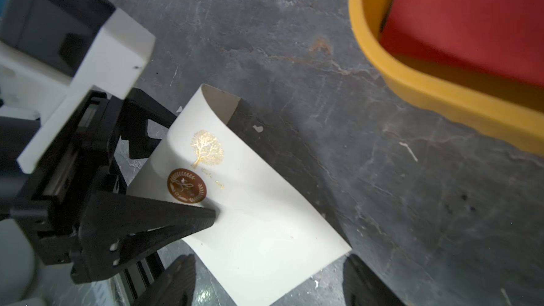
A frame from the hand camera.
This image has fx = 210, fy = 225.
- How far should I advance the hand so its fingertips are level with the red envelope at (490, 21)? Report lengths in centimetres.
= 5.0
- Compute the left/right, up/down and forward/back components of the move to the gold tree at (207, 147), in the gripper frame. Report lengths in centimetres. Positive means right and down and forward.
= (-4.4, -2.3, 6.8)
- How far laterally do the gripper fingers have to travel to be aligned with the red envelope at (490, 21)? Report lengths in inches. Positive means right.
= 4.1
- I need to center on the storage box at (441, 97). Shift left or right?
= right
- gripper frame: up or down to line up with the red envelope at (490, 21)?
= up
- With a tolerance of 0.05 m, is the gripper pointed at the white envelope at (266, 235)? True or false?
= true
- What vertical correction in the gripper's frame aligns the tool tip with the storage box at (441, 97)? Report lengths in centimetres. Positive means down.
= -6.9
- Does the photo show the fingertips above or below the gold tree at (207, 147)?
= below
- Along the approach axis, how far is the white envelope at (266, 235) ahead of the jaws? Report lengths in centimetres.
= 4.9
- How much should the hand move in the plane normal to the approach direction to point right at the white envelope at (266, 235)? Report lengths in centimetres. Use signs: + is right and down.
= (-0.2, 3.6)
